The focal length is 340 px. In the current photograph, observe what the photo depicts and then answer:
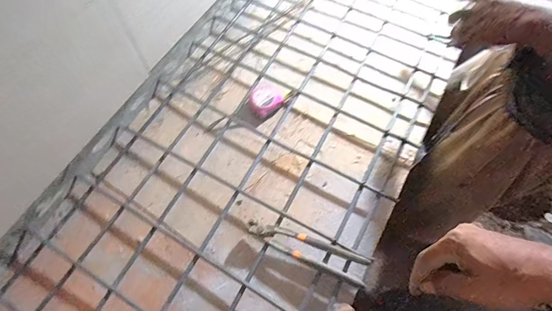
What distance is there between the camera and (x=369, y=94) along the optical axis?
77.7 centimetres

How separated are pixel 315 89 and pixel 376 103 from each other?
0.475 feet

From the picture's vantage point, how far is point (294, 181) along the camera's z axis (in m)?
0.70

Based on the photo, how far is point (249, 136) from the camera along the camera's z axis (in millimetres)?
756

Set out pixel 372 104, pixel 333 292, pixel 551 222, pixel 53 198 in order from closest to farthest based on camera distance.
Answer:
pixel 333 292, pixel 53 198, pixel 372 104, pixel 551 222

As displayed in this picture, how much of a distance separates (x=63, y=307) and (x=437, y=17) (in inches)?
40.98

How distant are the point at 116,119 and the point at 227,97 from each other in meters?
0.25

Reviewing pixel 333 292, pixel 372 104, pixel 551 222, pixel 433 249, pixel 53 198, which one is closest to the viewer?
pixel 433 249

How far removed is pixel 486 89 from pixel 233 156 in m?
0.51

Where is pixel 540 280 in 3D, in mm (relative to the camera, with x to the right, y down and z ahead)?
(234, 110, 299)

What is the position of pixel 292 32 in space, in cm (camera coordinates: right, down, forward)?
(4.3, -32.0, 88.1)

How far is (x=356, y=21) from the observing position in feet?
2.94

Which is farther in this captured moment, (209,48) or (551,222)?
(551,222)

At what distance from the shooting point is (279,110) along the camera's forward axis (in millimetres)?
768

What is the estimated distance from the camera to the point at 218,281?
0.61m

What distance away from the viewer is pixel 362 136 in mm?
736

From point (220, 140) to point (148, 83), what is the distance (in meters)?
0.23

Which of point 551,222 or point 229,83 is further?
point 551,222

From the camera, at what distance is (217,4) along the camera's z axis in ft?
2.91

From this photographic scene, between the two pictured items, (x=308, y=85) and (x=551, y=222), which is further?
(x=551, y=222)

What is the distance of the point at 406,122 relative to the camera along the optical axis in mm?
748

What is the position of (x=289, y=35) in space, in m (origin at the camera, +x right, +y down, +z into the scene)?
(0.037, -0.315, 0.885)

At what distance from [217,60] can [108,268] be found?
514 millimetres
